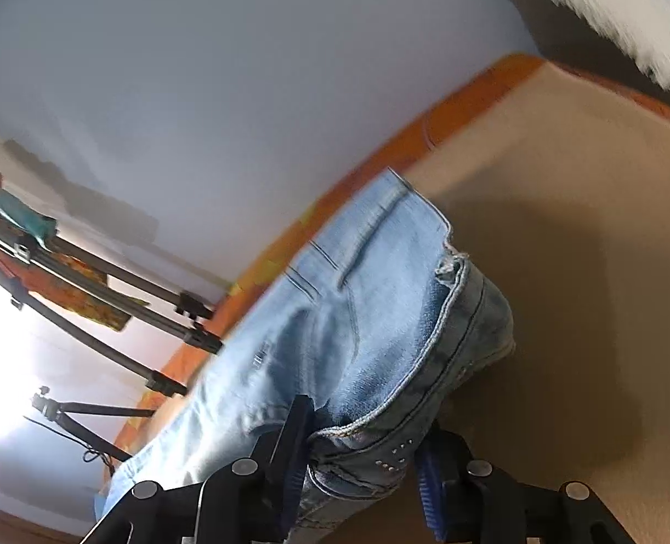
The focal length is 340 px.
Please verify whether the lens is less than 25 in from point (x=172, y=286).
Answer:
yes
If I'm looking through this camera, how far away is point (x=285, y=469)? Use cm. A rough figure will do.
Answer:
Its depth is about 7 cm.
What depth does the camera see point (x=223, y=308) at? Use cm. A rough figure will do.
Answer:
It's about 41 cm away.
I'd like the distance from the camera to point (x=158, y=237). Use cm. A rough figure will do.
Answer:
Its depth is about 39 cm.
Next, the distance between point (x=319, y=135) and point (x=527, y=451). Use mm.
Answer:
I get 358 mm.
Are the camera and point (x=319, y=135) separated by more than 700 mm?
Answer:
no
